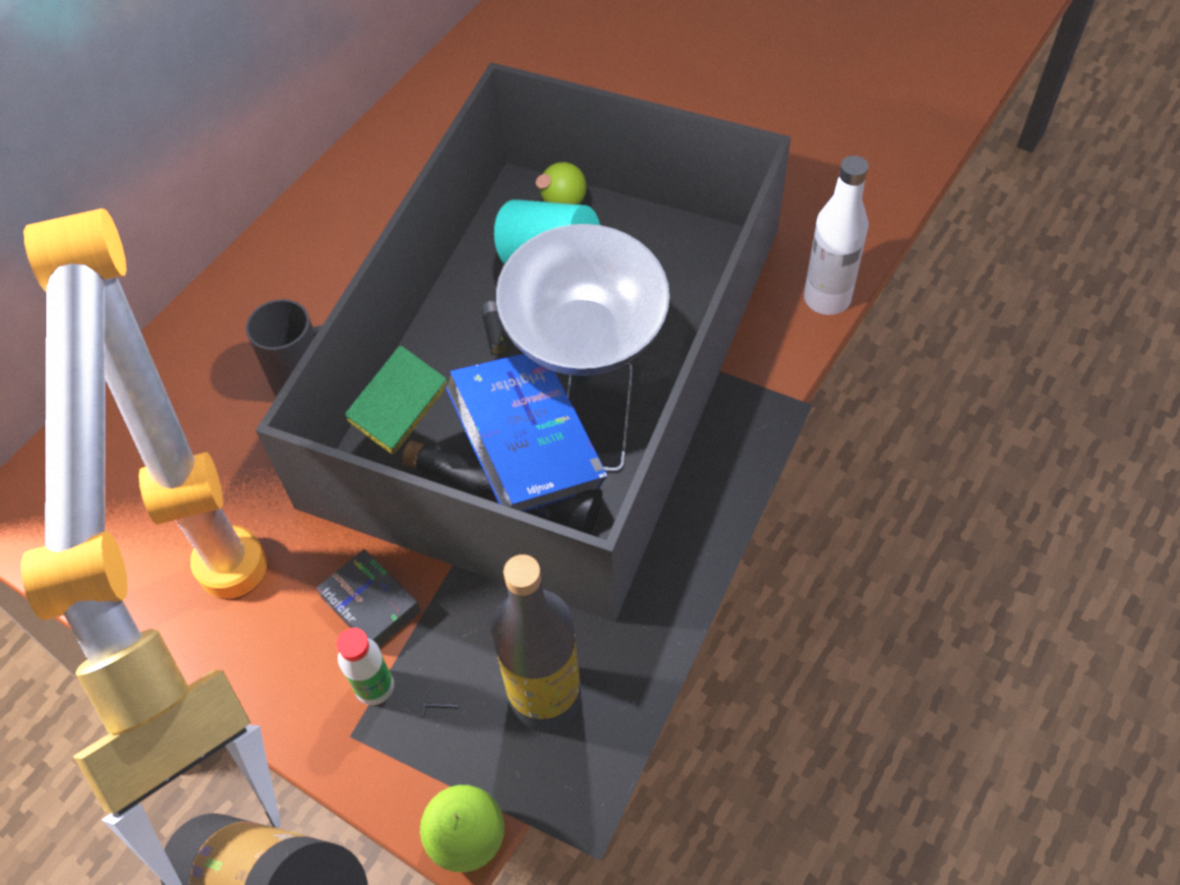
How much is the distance from the sponge at pixel (396, 399) to the box at pixel (369, 598)? Round it.
0.2 meters
The sponge at pixel (396, 399) — depth? Round it.
1.3 meters
Of the bottle at pixel (536, 650) and point (524, 91), which lies nearer to the camera?
the bottle at pixel (536, 650)
